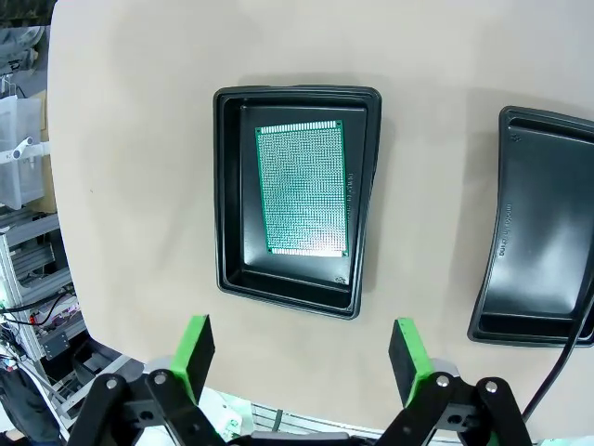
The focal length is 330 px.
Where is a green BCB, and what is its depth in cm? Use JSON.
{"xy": [302, 189], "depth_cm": 29.3}
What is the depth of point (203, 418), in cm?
7.9
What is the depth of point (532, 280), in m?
0.24
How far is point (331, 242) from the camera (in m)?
0.30
